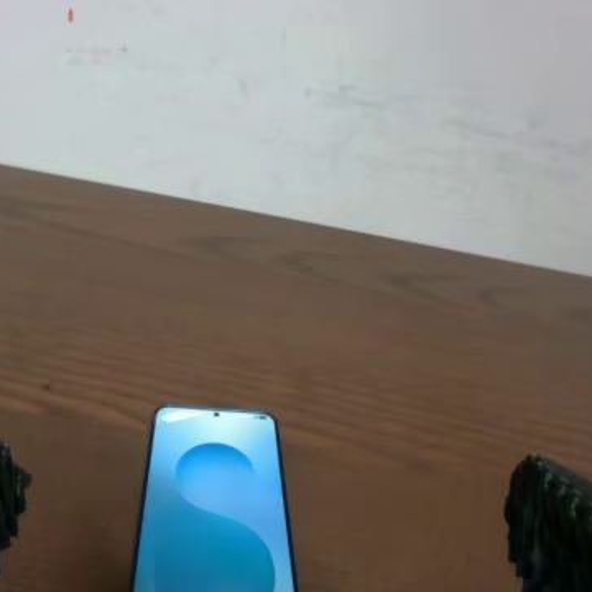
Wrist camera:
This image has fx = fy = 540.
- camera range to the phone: 254 mm.
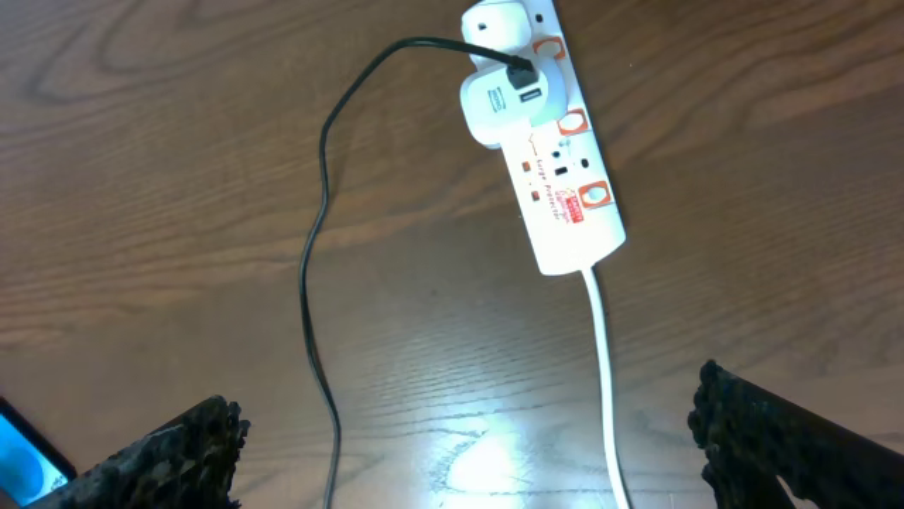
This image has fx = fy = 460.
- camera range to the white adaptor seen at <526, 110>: 297 mm.
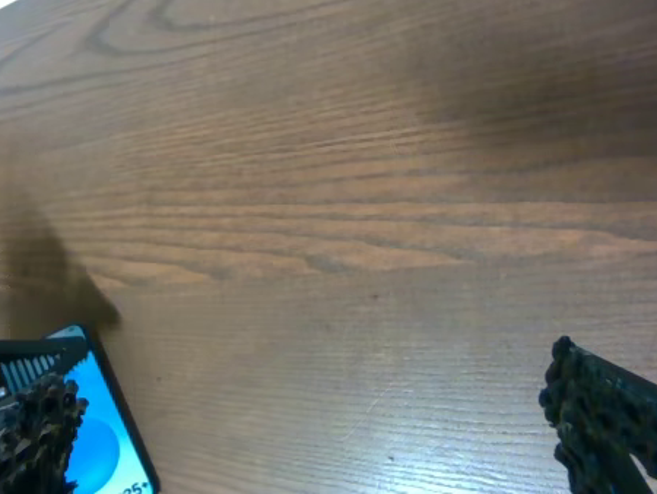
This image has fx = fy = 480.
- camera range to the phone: 349 mm.
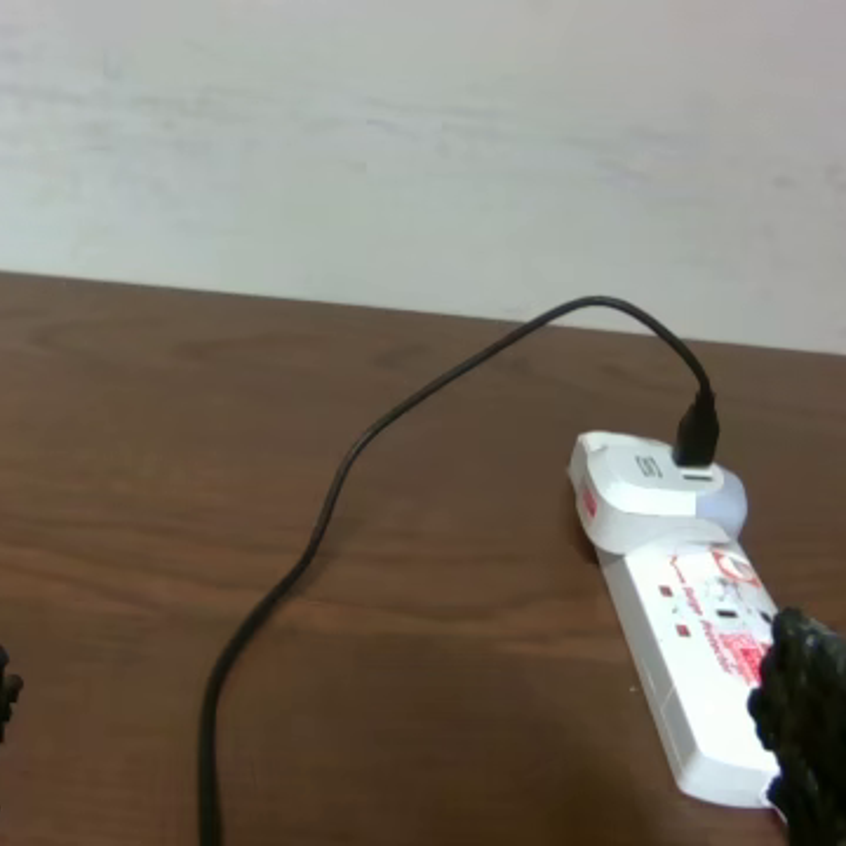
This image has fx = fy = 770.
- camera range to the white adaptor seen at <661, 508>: 330 mm.
